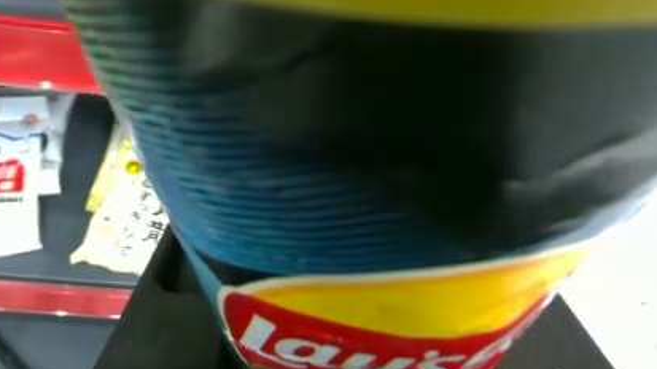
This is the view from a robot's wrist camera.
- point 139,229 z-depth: 63.4 cm
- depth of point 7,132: 63.7 cm
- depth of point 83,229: 64.1 cm
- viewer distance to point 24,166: 62.4 cm
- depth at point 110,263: 61.1 cm
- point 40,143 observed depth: 64.4 cm
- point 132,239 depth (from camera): 62.6 cm
